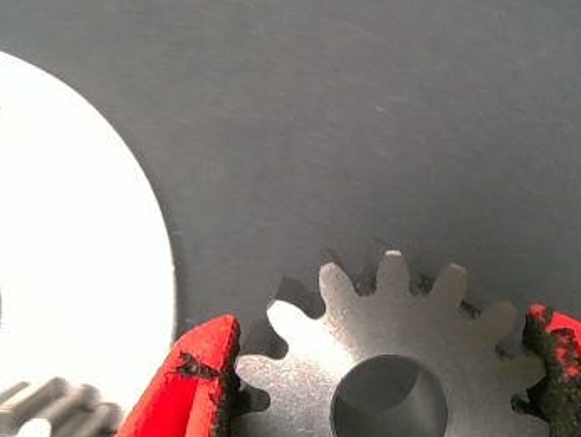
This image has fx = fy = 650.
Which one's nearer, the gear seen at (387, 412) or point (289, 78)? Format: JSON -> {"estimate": "gear seen at (387, 412)"}
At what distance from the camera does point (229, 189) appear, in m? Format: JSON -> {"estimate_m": 0.167}
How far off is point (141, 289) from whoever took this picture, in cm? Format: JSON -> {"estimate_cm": 16.4}
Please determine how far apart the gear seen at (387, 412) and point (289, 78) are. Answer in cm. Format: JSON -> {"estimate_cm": 10.0}
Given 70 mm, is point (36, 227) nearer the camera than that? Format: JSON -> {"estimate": false}
